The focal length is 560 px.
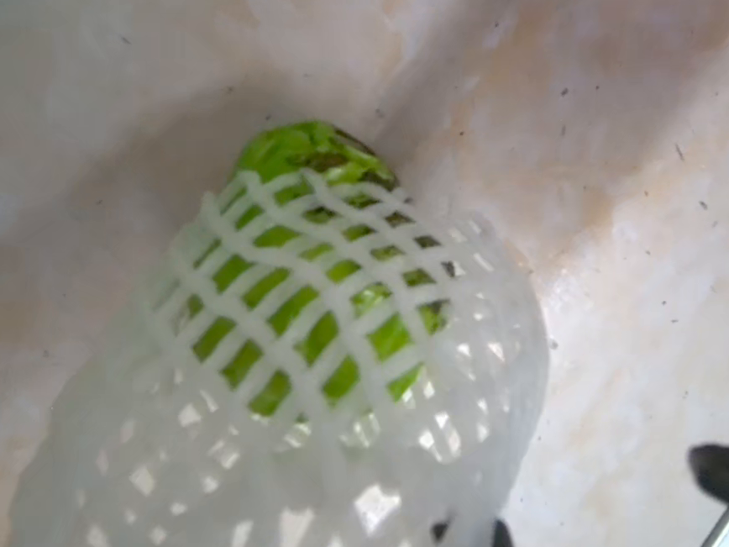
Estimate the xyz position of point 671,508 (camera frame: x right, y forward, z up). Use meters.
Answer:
(0.124, 0.215, -0.088)

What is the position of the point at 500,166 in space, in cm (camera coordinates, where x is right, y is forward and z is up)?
(4.7, 18.6, 3.4)

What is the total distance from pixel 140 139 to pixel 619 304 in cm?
16.6

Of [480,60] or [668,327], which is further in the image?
[668,327]

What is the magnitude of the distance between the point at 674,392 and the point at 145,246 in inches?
7.57

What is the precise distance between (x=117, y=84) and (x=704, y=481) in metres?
0.173

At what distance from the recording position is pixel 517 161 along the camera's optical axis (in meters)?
0.186

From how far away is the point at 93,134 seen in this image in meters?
0.176

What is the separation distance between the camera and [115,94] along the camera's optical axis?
175 mm

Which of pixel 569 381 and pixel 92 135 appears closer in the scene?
pixel 92 135

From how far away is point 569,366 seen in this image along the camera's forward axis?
200 mm

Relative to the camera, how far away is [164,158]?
17.9 centimetres

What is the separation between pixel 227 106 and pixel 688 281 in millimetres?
171

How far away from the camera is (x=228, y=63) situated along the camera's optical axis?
0.175 metres

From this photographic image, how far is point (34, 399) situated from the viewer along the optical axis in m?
0.189

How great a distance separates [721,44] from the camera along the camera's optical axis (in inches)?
7.18

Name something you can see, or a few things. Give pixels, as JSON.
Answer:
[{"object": "custard apple", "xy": [312, 155]}, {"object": "white foam net", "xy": [348, 347]}]
